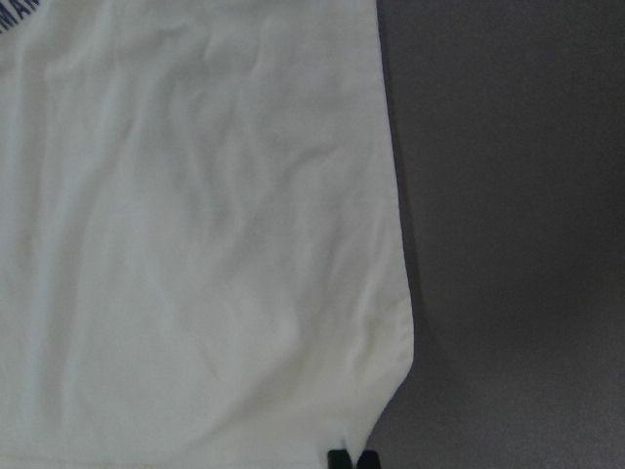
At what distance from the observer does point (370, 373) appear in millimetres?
186

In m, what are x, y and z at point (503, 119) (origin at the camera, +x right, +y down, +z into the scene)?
(0.067, -0.040, 0.160)

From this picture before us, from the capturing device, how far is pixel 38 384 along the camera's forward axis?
0.750ft

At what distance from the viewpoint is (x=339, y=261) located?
0.182 meters

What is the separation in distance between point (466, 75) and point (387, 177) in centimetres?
4.5

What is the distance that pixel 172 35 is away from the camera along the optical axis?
0.588 ft

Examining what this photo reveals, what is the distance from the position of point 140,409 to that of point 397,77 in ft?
0.625

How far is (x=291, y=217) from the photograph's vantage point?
18.3 centimetres

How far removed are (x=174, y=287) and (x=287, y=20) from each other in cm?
12.1

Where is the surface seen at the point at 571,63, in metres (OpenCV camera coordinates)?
(0.087, -0.057, 0.152)

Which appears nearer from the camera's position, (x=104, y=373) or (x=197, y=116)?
(x=197, y=116)

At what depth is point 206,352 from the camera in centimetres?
20.4

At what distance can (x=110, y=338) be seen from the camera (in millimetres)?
214

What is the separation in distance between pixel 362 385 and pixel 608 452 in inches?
3.85

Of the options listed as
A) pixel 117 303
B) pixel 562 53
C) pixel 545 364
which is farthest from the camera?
pixel 117 303

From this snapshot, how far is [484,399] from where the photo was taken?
0.594 feet

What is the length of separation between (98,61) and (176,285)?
10.0cm

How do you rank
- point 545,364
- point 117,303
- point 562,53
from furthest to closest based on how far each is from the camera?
1. point 117,303
2. point 545,364
3. point 562,53

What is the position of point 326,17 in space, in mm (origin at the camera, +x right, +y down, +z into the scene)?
(5, -79, 165)

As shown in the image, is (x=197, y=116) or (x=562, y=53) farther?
(x=197, y=116)

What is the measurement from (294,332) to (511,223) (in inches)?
3.80

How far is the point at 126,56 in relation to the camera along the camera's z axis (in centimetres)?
18.5

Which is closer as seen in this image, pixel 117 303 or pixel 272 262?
pixel 272 262
